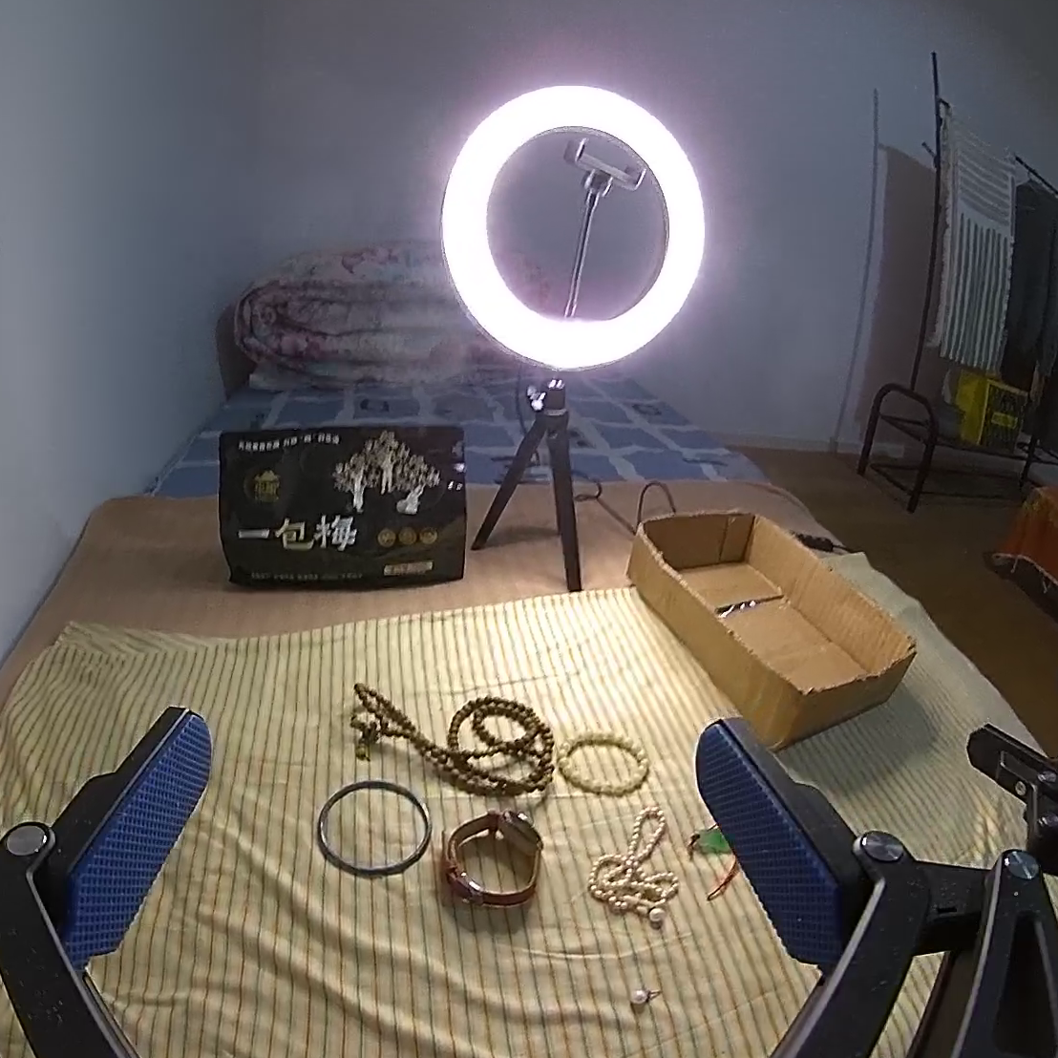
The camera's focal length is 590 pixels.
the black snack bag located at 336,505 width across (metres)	0.150
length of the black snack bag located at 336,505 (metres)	0.233
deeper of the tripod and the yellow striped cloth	tripod
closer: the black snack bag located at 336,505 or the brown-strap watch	brown-strap watch
